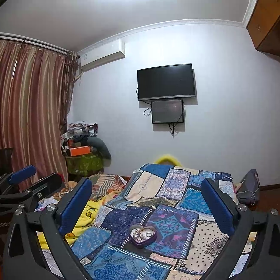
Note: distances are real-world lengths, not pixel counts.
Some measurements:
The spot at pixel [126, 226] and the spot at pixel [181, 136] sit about 1.34 m from each other.
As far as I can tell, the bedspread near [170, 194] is 0.77 m from the camera.
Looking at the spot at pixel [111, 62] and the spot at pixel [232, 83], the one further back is the spot at pixel [111, 62].
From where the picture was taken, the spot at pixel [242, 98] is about 1.22 m away.
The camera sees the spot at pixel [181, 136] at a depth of 1.59 m.
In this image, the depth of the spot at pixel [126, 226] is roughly 0.44 m.
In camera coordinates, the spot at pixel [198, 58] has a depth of 1.36 m.
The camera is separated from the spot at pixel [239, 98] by 1.24 m.
